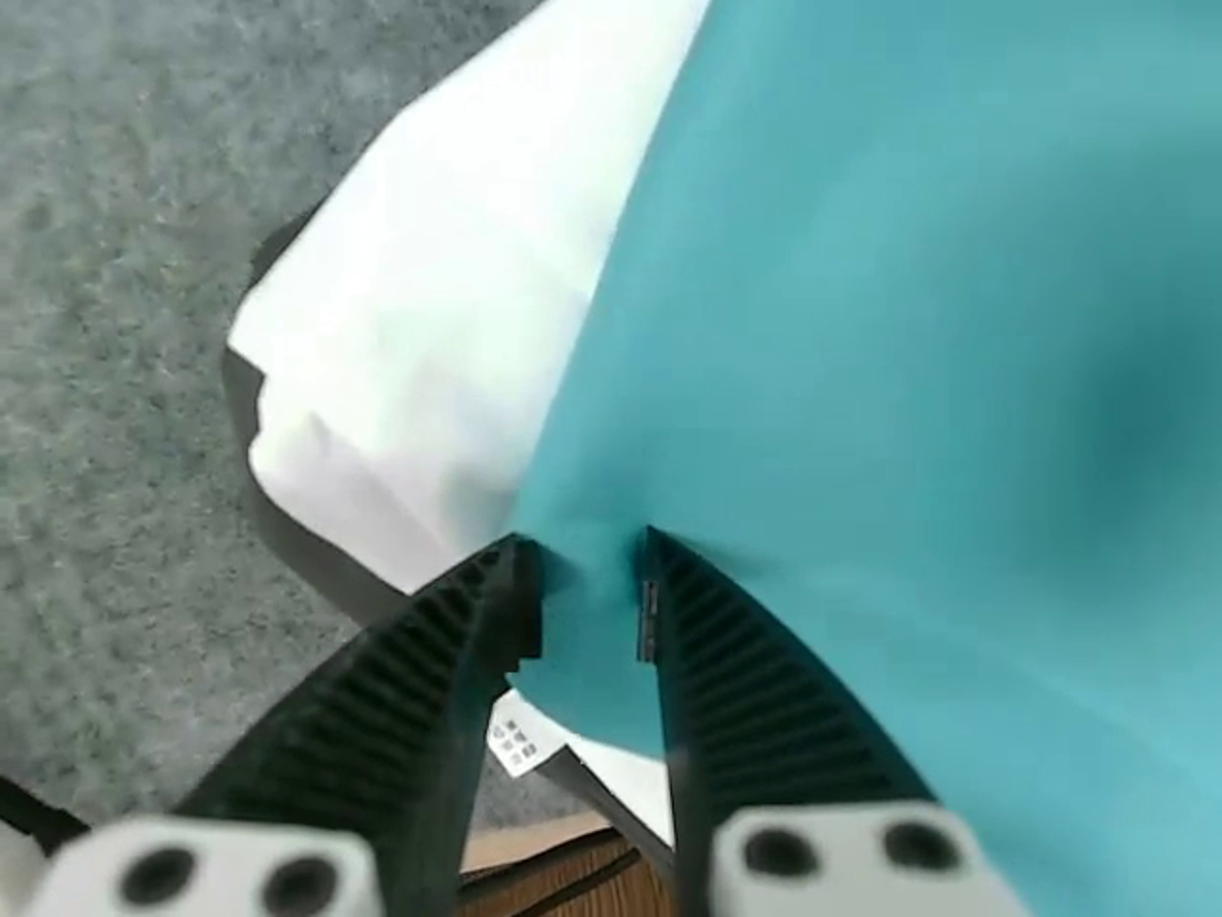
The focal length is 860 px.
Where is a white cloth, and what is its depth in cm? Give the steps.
Position in the image: (413, 325)
Opposite edges: (325, 206), (587, 308)
Size in the image = sqrt((587 - 325)^2 + (308 - 206)^2) = 281 px
True size ≈ 4.1 cm
Depth = focal length * true size / size in the image = 860 * 4.1 / 281 = 12.5 cm
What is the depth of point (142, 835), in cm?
7.5
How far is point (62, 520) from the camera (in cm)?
16.8
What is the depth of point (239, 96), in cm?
14.2
